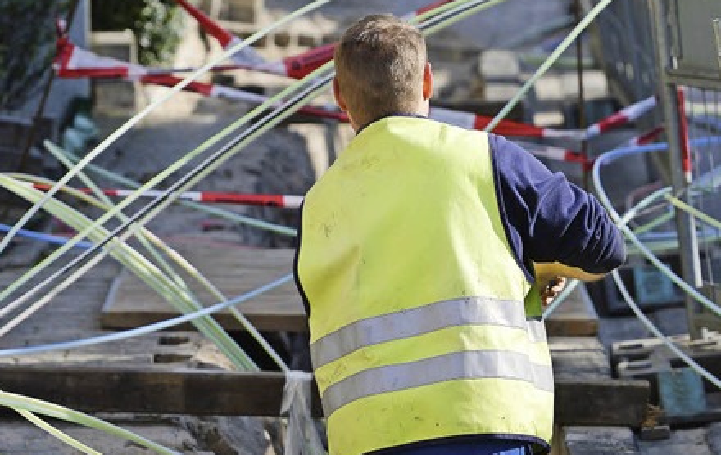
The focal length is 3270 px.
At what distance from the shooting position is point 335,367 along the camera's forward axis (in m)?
7.80

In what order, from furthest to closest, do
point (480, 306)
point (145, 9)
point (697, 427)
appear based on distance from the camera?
1. point (145, 9)
2. point (697, 427)
3. point (480, 306)

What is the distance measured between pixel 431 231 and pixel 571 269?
0.71 metres

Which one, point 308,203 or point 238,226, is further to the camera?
point 238,226

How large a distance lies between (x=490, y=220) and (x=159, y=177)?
399 cm

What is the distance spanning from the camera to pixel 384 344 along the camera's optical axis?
7.55m

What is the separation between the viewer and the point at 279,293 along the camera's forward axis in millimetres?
15381

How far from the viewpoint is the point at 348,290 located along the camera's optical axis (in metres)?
7.63

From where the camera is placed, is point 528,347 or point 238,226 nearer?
point 528,347

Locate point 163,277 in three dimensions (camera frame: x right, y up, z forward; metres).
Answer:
(-0.77, -0.19, 12.67)

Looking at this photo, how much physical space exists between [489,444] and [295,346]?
30.7 feet

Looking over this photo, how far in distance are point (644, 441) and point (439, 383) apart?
5561 mm

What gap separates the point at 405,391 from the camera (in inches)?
295

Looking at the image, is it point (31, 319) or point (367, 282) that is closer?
point (367, 282)

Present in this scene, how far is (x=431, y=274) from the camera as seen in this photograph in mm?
7481

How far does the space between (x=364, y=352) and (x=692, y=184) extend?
6552 millimetres

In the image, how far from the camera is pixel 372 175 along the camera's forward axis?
7.65 metres

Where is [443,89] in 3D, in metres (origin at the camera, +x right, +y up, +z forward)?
(0.68, 1.14, 26.80)

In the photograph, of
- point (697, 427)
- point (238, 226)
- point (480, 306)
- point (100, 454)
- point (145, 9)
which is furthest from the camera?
point (145, 9)

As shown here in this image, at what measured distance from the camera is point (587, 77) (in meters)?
25.5

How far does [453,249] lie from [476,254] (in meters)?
0.07

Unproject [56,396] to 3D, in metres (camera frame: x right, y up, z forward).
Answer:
(-1.09, -0.61, 11.72)

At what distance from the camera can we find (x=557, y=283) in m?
8.59
